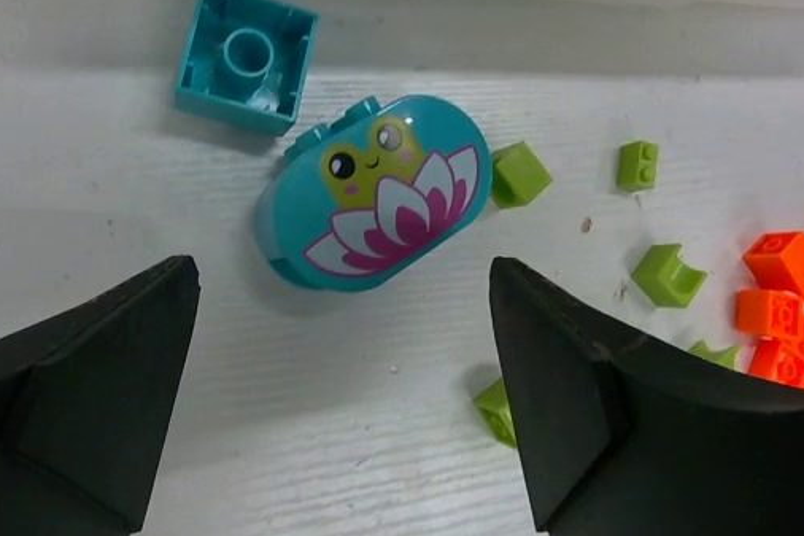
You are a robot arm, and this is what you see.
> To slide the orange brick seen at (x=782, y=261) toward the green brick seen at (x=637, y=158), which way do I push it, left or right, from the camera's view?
left
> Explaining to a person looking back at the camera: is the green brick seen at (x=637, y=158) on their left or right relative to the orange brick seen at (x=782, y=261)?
right
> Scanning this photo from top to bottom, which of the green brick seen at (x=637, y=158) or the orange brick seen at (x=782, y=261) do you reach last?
the orange brick
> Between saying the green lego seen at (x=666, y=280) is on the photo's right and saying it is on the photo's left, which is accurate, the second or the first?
the first
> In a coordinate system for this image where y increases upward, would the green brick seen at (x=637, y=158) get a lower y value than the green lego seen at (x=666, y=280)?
no
